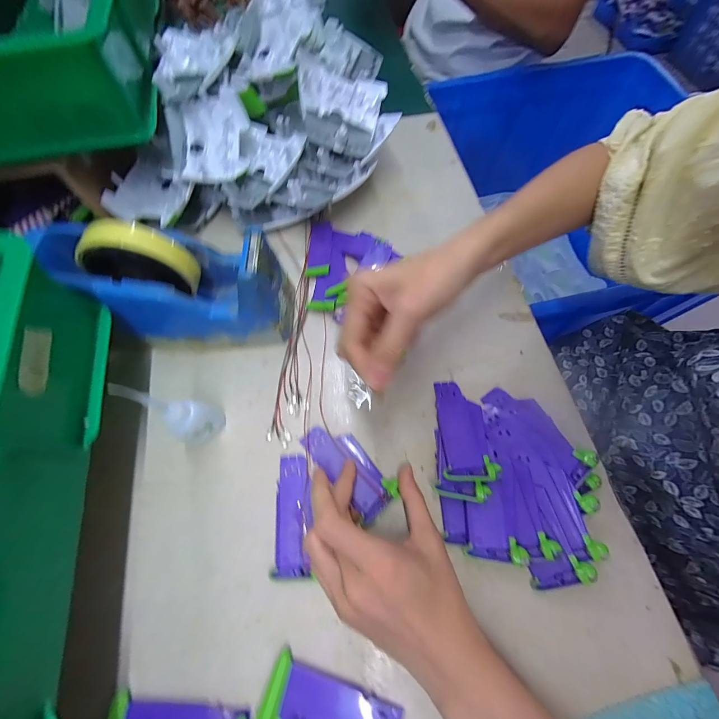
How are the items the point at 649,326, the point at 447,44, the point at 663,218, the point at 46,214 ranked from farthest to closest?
the point at 447,44
the point at 649,326
the point at 46,214
the point at 663,218

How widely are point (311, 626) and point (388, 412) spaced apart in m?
0.168

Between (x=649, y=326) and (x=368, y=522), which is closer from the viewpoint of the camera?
(x=368, y=522)

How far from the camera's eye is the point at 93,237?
0.225 meters

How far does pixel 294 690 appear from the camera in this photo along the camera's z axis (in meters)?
0.210

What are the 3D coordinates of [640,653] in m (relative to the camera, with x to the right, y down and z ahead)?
(0.195, 0.204, 0.219)

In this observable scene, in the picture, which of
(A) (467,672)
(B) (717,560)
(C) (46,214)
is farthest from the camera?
(C) (46,214)

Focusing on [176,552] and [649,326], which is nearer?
[176,552]

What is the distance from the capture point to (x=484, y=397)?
0.295m

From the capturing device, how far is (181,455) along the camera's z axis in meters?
0.275

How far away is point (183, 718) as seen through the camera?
205 millimetres

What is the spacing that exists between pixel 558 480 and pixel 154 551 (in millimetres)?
316

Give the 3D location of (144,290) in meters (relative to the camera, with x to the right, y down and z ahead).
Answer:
(-0.170, -0.055, 0.249)

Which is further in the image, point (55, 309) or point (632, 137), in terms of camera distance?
point (632, 137)

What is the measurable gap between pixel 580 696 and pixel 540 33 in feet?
2.720

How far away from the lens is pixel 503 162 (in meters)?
0.730

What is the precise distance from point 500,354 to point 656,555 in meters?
0.289

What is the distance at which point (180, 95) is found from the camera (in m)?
0.330

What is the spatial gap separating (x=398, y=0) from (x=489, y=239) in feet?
2.727

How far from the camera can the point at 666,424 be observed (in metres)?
0.305

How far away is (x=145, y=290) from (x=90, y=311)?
0.135 ft

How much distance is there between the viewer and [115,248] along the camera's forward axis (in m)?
0.227

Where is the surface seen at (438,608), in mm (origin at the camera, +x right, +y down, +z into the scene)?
(48, 151, 192)
